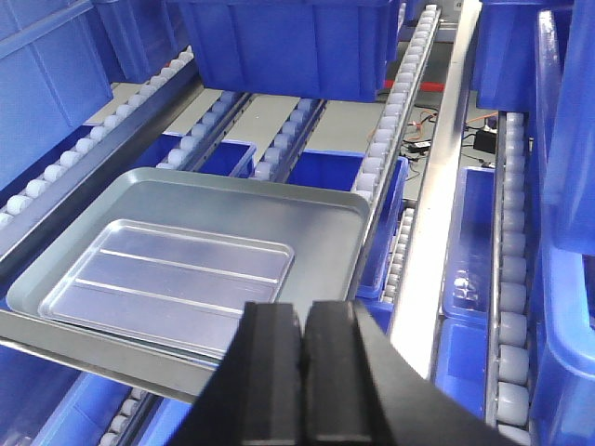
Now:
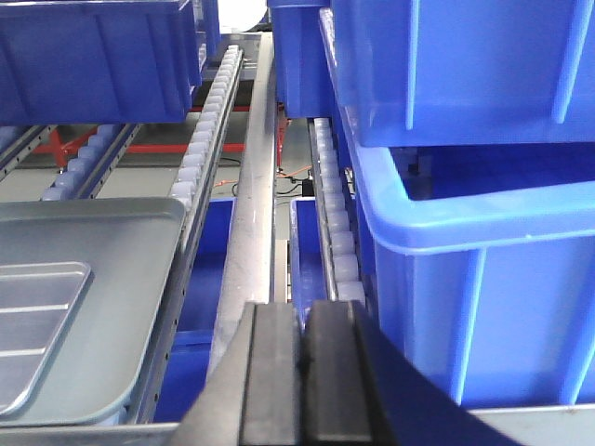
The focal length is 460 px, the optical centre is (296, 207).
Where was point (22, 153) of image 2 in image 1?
[237, 116]
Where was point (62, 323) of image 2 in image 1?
[274, 296]
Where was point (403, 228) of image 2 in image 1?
[578, 355]
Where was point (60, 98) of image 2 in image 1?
[273, 76]
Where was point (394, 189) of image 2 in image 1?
[578, 310]
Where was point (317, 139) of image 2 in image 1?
[506, 137]
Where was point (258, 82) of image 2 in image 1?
[454, 63]
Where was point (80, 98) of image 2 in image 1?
[289, 76]
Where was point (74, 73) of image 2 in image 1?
[287, 55]
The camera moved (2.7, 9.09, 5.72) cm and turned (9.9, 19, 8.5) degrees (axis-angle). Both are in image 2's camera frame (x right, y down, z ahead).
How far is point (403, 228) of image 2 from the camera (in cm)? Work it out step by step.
Match in image 1: (578, 355)
Lens distortion: small
With the camera's turn undone = (578, 355) rotated by (-9.9, -19, -8.5) degrees = (430, 390)
Parallax in y = 390 - 228 = 162 px
Pixels from centre = 390 - 207 = 183 px
Depth = (focal length × move down - pixels from centre × move ahead) / parallax = (460 × 9.09 - 183 × 5.72) / 162 = (4181.4 - 1046.76) / 162 = 3134.64 / 162 = 19.3 cm
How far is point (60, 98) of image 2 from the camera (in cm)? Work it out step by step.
Match in image 1: (273, 76)
Lens distortion: small
With the camera's turn undone = (273, 76) rotated by (-9.9, -19, -8.5) degrees = (100, 169)
Parallax in y = 169 - 98 = 71 px
Pixels from centre = 169 - 207 = -38 px
Depth = (focal length × move down - pixels from centre × move ahead) / parallax = (460 × 9.09 - (-38) × 5.72) / 71 = (4181.4 - (-217.36)) / 71 = 4398.76 / 71 = 62.0 cm
